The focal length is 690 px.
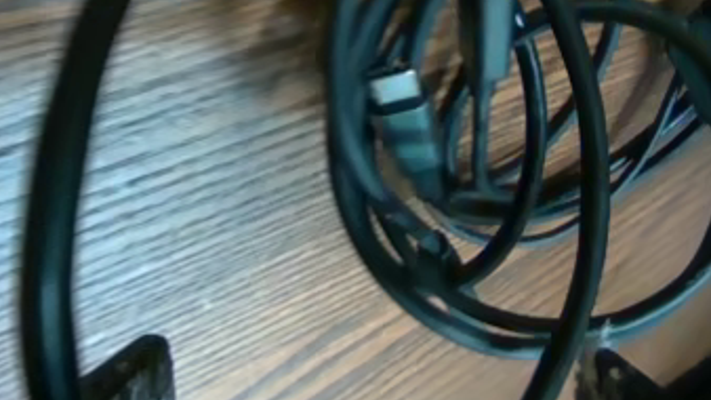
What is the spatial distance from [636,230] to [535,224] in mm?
78

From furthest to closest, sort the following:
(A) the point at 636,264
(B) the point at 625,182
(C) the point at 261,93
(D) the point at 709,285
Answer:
(D) the point at 709,285
(A) the point at 636,264
(B) the point at 625,182
(C) the point at 261,93

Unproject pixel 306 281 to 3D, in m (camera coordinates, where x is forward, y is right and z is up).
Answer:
(0.175, -0.012, -0.020)

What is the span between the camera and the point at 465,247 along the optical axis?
0.20m

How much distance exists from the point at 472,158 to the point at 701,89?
7.7 cm

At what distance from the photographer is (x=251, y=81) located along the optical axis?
0.13 meters

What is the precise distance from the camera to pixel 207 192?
0.467ft

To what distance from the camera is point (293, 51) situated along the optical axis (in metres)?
0.13

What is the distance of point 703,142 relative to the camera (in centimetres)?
25.0

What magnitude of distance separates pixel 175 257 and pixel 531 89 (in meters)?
0.09

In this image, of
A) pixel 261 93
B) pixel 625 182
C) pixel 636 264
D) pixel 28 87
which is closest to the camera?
pixel 28 87

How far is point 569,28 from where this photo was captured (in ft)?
0.38

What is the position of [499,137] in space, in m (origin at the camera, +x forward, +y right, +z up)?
(0.182, 0.039, 0.017)

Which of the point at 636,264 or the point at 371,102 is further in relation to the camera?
the point at 636,264

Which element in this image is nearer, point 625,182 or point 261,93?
point 261,93

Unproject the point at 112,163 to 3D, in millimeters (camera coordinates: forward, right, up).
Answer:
(127, -44, 7)

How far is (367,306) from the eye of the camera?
0.640 feet

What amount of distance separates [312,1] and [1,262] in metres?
0.07

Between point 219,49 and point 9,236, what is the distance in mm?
50

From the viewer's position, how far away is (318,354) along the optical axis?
7.72 inches

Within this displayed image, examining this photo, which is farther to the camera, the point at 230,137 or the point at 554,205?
the point at 554,205

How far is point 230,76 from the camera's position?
0.421 feet
